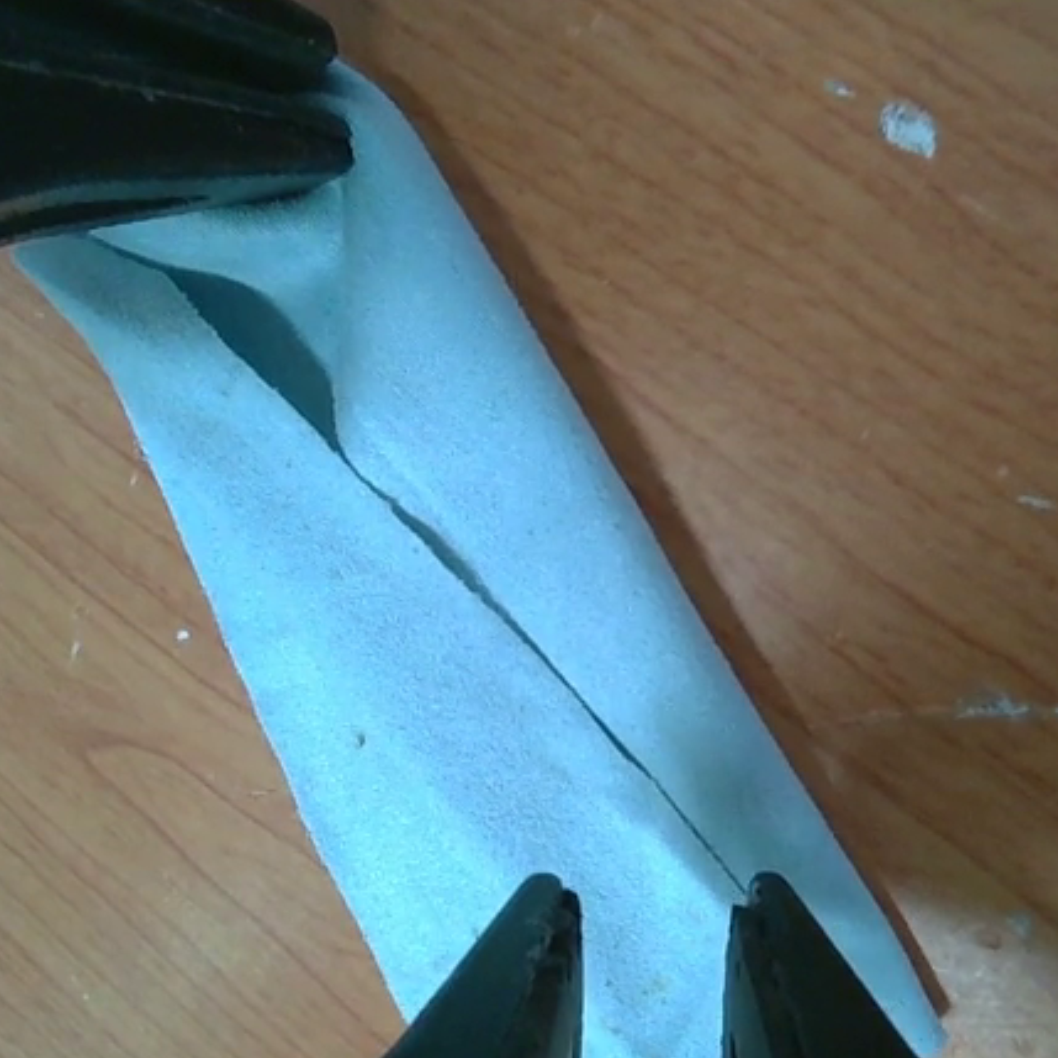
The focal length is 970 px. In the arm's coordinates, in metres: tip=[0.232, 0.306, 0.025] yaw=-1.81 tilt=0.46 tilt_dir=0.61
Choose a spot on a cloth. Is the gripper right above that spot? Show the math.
Cloth: pixel (496, 696)
Going straight down, the gripper lands at: (699, 831)
Gap right in the image ≈ -0.025 m
Gap up in the image ≈ 0.014 m
Image right, in the arm's axes = (cos(yaw), sin(yaw)) = (cos(-1.81), sin(-1.81)) = (-0.237, -0.972)
Image up, in the arm's axes = (-sin(yaw), cos(yaw)) = (0.972, -0.237)
Move = gap right × image right + gap up × image up = -0.025 × (-0.237, -0.972) + 0.014 × (0.972, -0.237) = (0.020, 0.021) m
Goal = tip + move = (0.232, 0.306) + (0.020, 0.021) = (0.252, 0.327) m
Length of the move = √(0.020² + 0.021²) = 0.029 m
Lined up (within 0.02 m)? 0.029 ≥ 0.02, so no
